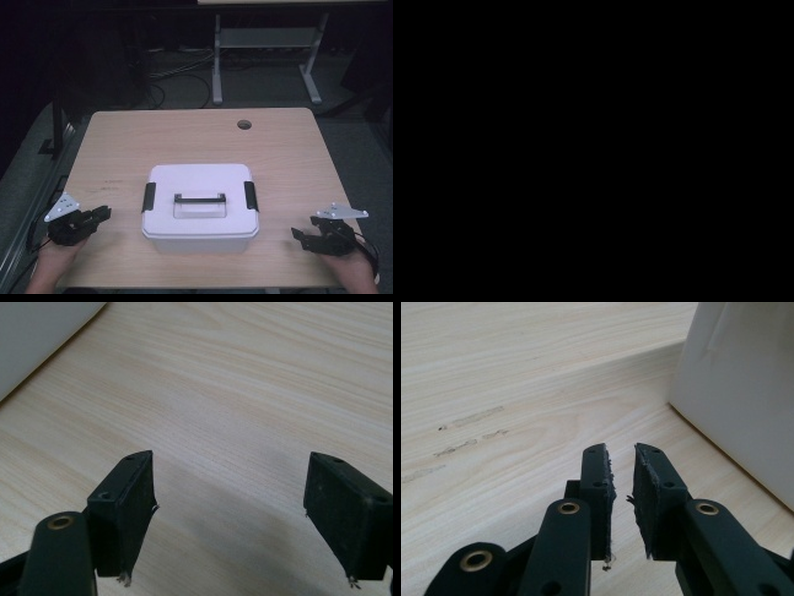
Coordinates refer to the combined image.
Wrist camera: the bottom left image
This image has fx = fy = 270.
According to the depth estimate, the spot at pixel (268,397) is 6.2 inches from the camera.
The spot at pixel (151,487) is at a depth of 3.8 inches.
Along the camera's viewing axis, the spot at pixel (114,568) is 2.8 inches out.
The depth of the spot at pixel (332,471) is 3.2 inches.
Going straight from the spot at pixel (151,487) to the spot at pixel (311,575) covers 3.1 inches.
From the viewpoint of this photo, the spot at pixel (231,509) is 5.0 inches away.
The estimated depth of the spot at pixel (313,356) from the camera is 6.6 inches.
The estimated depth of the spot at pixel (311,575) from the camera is 4.4 inches.
